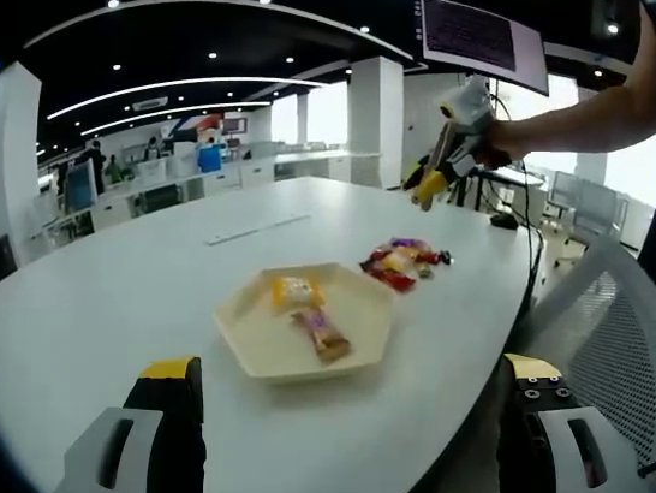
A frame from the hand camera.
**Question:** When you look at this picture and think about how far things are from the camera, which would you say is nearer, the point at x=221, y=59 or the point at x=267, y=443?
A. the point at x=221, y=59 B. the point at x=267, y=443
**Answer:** B. the point at x=267, y=443

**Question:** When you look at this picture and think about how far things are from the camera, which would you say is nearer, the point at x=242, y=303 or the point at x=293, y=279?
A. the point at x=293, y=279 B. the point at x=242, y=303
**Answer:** B. the point at x=242, y=303

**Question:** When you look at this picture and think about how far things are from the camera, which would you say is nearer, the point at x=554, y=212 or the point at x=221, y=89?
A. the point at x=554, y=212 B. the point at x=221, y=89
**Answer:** A. the point at x=554, y=212

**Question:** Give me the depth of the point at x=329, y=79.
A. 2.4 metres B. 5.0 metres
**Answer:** B. 5.0 metres

